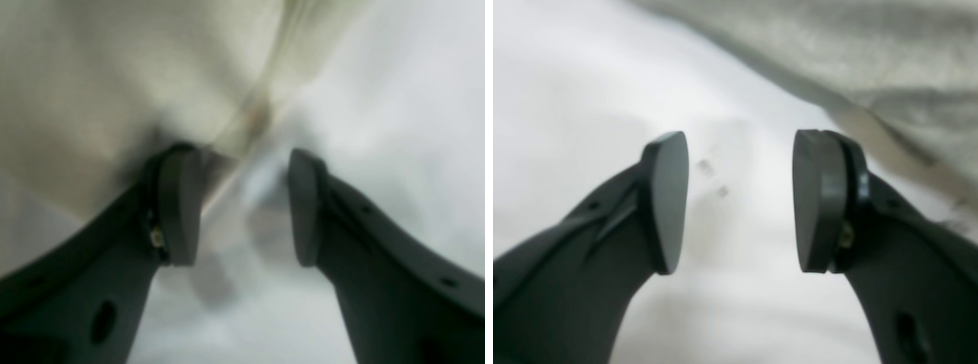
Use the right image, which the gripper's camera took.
Q: Camera distance of the point at <759, 275> (centimeters)? Round it. Format: JSON
A: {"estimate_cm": 20}
Q: What's the extra depth of the point at <769, 101> beyond the point at <618, 234> (centimeters)? Round it. Format: JSON
A: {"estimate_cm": 9}
Q: Calculate the distance from the shirt at <962, 58> to the point at <769, 101>. Measure in centimeters. Round it. Format: JSON
A: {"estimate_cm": 9}
Q: Say which is more distant from the camera: the point at <557, 195> or the point at <950, 44>. Format: JSON
A: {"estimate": "point at <557, 195>"}
